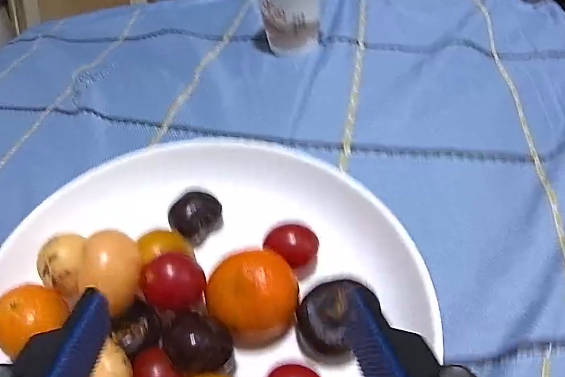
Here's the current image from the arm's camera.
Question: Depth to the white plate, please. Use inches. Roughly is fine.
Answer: 10 inches

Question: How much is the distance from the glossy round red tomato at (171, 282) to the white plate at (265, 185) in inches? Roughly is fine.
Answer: 4 inches

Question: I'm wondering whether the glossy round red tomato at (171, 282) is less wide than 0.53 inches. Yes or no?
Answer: no

